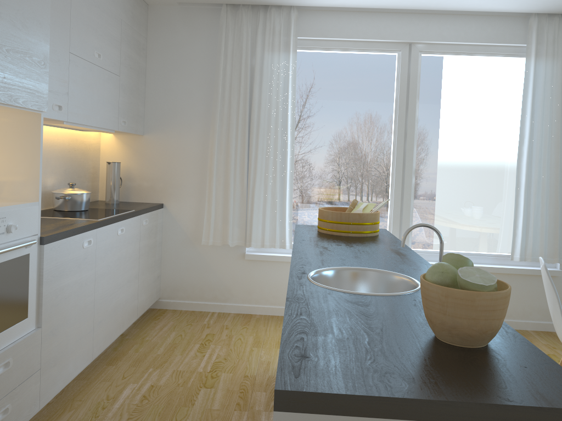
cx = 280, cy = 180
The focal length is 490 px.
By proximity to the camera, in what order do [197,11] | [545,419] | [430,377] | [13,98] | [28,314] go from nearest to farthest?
[545,419]
[430,377]
[13,98]
[28,314]
[197,11]

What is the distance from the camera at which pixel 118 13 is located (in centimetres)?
364

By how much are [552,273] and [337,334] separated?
12.3 feet

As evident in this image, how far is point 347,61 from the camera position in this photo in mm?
4322

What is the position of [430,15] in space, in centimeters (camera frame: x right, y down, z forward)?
(128, -142, 418)

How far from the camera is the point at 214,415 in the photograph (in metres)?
2.58

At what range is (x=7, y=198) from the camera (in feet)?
7.63

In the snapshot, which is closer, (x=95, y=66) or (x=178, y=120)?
(x=95, y=66)

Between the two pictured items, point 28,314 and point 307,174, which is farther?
point 307,174

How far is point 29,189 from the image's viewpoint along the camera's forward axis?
7.62 ft

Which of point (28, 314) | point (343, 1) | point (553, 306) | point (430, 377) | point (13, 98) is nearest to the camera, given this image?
point (430, 377)

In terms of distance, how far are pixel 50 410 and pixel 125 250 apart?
3.77 feet

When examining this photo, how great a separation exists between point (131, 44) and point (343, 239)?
2459 mm

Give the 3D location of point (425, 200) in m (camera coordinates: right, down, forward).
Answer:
(1.29, 0.18, 4.33)

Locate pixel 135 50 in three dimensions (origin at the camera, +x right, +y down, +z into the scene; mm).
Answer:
(-1207, -1076, 4023)

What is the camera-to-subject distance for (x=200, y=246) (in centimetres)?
434

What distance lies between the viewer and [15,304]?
2167 millimetres

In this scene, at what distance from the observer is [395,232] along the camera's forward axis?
14.2 ft

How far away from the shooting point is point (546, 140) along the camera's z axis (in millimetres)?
4082

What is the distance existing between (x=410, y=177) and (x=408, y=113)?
0.57 meters

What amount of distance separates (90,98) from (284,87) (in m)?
1.66

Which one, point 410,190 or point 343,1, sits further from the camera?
point 410,190

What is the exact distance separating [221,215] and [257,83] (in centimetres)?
119
